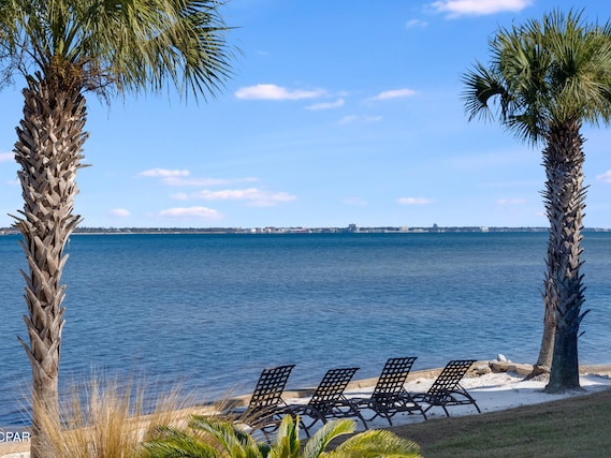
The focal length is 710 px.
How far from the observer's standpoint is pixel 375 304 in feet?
139

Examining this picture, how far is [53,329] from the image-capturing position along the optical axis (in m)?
7.63

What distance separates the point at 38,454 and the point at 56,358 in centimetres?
112

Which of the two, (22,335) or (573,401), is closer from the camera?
(573,401)

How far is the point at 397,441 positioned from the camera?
18.3ft

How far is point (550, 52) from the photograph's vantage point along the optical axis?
1362cm

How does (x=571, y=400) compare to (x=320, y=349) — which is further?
(x=320, y=349)

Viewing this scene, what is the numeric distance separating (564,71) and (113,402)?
11020 mm

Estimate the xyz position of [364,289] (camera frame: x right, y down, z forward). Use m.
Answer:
(4.48, 4.57, 53.69)

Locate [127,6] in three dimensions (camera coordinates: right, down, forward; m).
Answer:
(-1.75, -2.18, 6.91)

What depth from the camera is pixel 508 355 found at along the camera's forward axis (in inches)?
974

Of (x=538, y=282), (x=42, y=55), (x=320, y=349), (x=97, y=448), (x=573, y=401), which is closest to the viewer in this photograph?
(x=97, y=448)

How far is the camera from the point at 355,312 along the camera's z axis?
37.6m

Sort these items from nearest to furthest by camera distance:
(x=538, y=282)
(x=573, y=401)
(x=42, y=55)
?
(x=42, y=55)
(x=573, y=401)
(x=538, y=282)

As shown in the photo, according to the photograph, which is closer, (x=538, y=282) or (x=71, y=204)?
(x=71, y=204)

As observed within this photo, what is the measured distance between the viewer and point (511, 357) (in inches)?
955

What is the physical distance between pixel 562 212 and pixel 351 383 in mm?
5903

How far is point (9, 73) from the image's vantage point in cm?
812

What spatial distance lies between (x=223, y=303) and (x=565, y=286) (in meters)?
31.5

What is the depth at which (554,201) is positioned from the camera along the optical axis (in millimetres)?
14615

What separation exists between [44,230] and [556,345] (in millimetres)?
10721

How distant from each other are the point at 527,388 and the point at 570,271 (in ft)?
8.70

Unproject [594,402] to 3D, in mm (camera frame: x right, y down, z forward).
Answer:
(4642, 2796, 11405)
